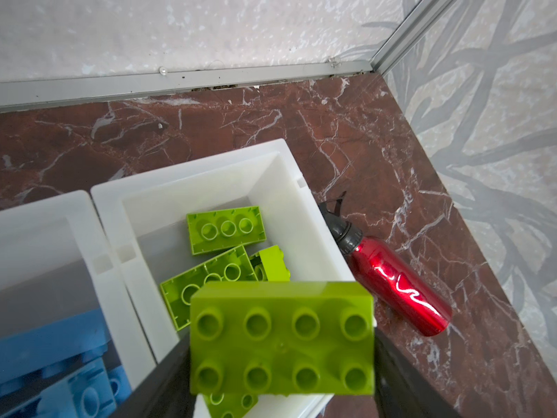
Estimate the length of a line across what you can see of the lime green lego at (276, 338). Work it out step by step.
True size ≈ 6.1 cm
Edge pixels: (190, 338), (373, 338)
Apparent size = 373 − 190 = 183 px
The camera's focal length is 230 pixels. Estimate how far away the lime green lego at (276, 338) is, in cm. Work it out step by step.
Depth = focal length × true size / apparent size = 230 × 6.1 / 183 = 7.7 cm
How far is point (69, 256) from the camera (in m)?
0.15
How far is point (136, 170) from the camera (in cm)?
19.7
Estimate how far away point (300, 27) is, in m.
0.31
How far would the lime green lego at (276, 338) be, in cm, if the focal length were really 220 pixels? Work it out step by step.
Depth = focal length × true size / apparent size = 220 × 6.1 / 183 = 7.3 cm
